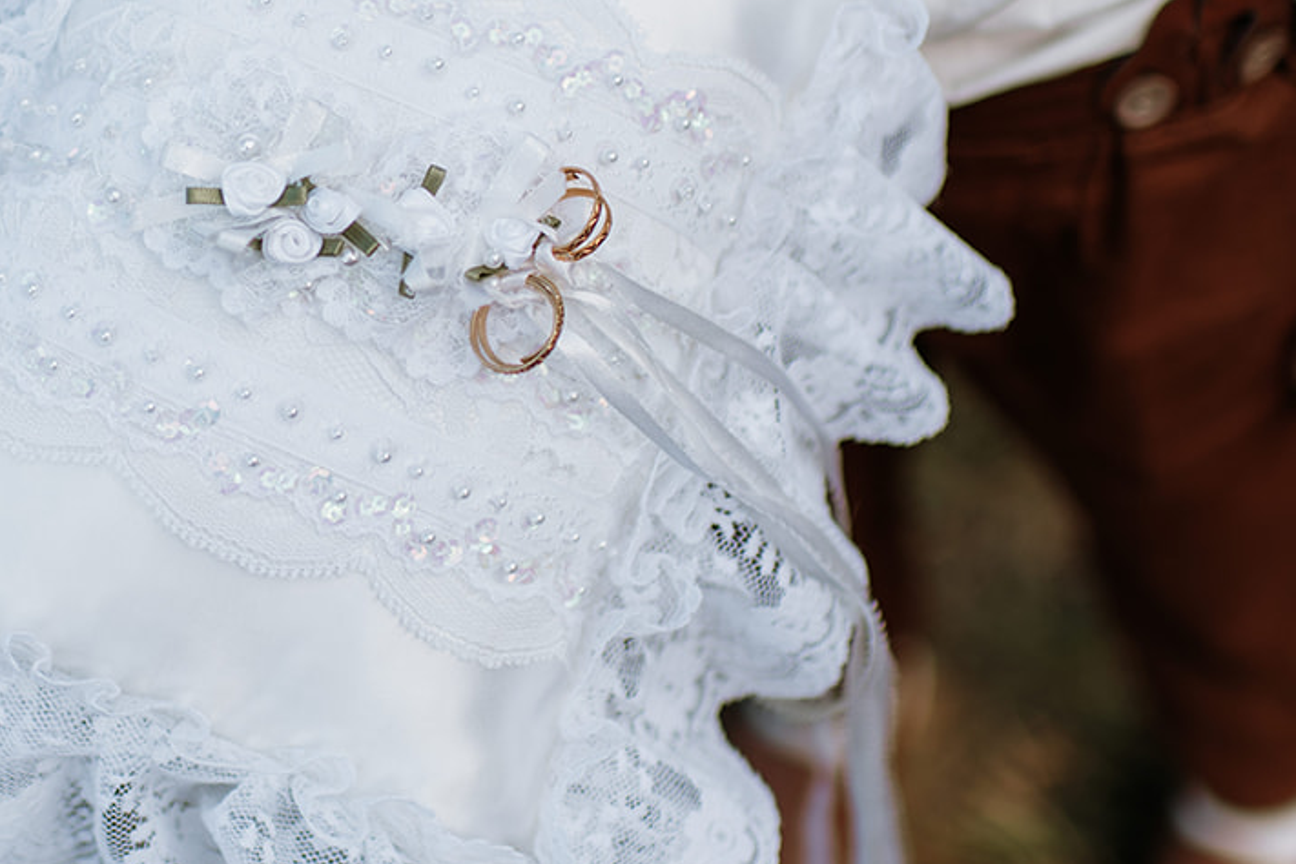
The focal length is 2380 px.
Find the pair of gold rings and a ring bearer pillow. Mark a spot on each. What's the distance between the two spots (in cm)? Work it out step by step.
Pair of gold rings: at (542, 283), depth ≈ 49.6 cm
Ring bearer pillow: at (332, 339), depth ≈ 50.3 cm
Gap across the image ≈ 4.5 cm
Depth gap = 50.3 − 49.6 = 0.7 cm
Straight-line distance = √(gap across the image² + depth gap²) = √(4.5² + 0.7²) = 4.6 cm
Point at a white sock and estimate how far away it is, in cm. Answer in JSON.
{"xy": [1275, 828], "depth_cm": 92.2}
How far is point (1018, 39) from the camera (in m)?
0.613
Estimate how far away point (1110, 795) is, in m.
1.006
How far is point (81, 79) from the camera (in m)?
0.517
